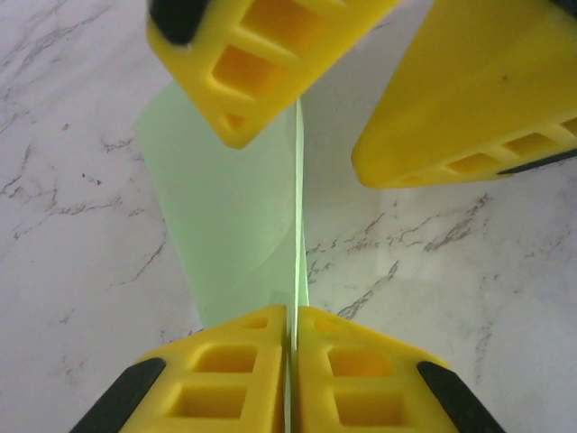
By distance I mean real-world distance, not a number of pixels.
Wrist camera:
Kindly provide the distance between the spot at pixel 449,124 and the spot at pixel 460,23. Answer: 0.025m
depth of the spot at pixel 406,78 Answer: 0.095m
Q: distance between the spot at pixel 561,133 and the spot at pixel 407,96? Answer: 0.036m
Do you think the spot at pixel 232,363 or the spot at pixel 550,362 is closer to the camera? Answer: the spot at pixel 232,363
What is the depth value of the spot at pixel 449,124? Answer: 0.082m
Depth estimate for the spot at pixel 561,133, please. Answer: 0.070m
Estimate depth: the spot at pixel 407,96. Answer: 0.094m
